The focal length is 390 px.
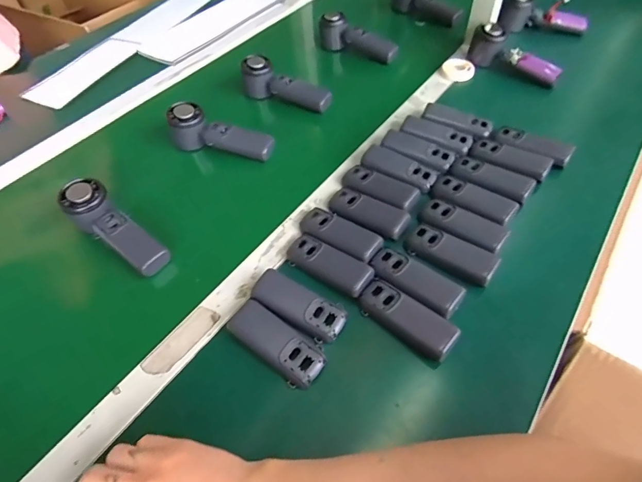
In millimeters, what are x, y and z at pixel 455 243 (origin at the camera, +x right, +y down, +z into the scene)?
(156, 3, 449)

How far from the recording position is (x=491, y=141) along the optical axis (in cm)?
55.4

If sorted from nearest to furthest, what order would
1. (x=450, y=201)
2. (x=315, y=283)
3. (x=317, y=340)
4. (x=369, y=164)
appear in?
(x=317, y=340)
(x=315, y=283)
(x=450, y=201)
(x=369, y=164)

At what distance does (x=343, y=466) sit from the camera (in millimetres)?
297

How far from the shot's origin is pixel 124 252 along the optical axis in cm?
46.1

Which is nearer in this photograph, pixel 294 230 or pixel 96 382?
pixel 294 230

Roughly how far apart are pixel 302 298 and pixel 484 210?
25.1 centimetres

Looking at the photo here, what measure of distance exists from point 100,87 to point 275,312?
65.4cm

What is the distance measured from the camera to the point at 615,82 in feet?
2.669

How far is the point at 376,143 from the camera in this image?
55.6 centimetres

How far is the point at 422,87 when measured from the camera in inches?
26.61

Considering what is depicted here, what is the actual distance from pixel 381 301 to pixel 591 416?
0.239m

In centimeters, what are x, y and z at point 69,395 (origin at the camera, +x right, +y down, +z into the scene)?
(-34.8, 21.3, 53.4)

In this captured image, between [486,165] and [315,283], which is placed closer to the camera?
[315,283]

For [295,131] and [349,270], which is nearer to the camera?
[349,270]

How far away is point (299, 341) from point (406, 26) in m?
0.788

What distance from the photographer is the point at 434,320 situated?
0.394m

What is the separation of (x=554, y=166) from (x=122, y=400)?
1.952ft

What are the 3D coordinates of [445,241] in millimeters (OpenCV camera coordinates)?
(146, 1, 452)

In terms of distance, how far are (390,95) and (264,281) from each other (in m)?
0.617

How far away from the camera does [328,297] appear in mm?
435

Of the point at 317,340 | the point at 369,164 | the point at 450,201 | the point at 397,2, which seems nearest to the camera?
the point at 317,340

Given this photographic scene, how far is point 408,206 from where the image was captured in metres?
0.484
